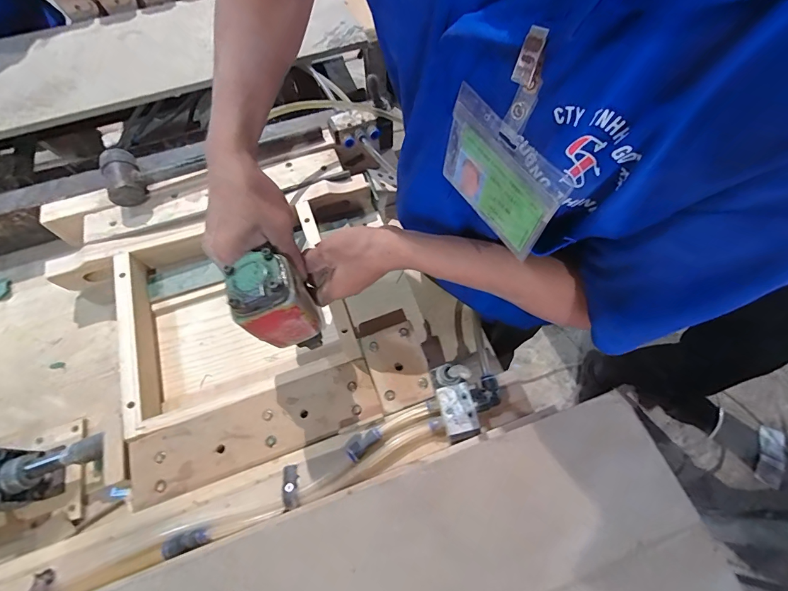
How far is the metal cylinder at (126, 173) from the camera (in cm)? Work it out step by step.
Edge pixels: (113, 147), (132, 206)
True size ≈ 9.5 cm
Apparent size = √((132 − 113)² + (206 − 147)²) = 62 px
Focal length ≈ 370 px
Depth = focal length × true size ÷ apparent size = 370 × 9.5 ÷ 62 = 56.7 cm
